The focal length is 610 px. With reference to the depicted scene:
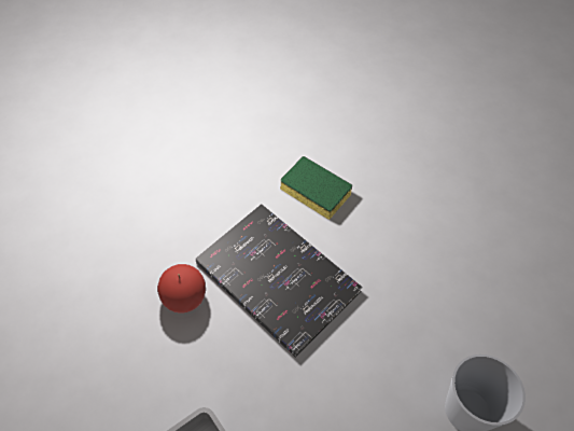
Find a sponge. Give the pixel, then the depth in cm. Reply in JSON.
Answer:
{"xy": [316, 186], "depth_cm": 105.6}

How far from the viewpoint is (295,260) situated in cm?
99.4

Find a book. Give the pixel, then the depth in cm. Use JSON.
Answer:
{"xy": [279, 278], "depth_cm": 97.5}

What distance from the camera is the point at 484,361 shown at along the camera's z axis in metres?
0.844

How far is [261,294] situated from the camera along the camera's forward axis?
95.8 centimetres

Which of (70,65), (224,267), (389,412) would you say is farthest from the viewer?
(70,65)

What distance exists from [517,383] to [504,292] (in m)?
0.201

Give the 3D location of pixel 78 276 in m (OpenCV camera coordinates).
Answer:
(-0.339, 0.100, 0.978)

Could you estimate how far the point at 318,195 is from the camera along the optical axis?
104.7 cm

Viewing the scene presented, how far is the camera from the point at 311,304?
37.52 inches

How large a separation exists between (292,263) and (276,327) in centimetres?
11.1

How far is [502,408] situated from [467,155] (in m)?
0.467

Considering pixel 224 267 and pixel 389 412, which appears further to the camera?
pixel 224 267

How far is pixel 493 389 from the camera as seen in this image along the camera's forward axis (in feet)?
2.860

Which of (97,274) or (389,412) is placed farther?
(97,274)

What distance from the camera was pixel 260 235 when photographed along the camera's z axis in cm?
101.7

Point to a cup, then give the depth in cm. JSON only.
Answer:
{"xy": [484, 394], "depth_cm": 89.3}

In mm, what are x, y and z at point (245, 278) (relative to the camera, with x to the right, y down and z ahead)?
(-67, 99, 972)

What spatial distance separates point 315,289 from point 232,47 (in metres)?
0.593

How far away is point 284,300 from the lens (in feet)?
3.133
